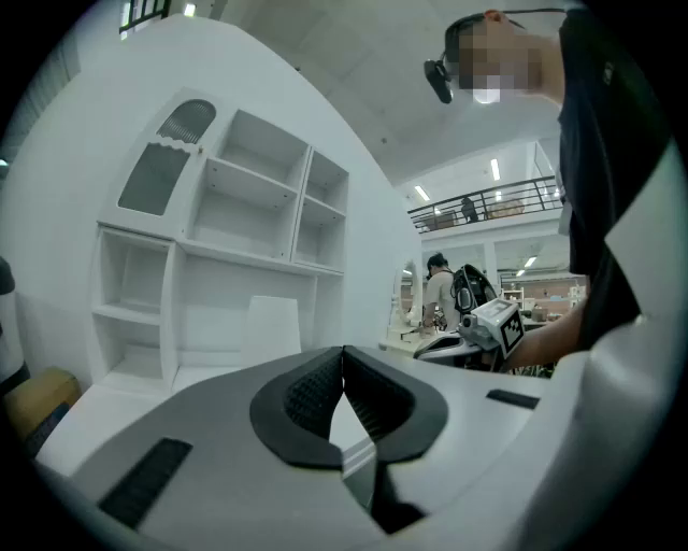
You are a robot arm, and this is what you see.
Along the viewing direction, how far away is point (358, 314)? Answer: 1260 millimetres.
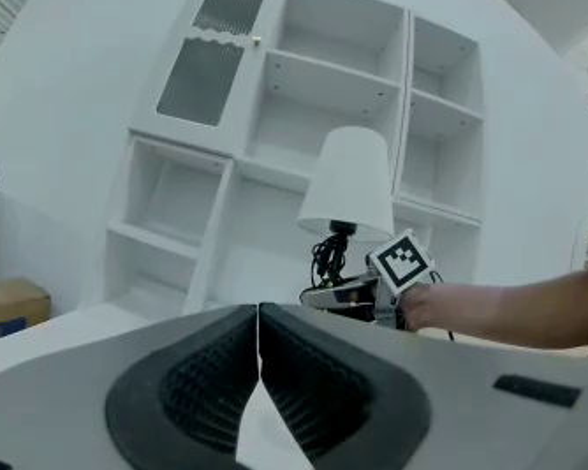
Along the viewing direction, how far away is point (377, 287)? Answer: 376 millimetres.
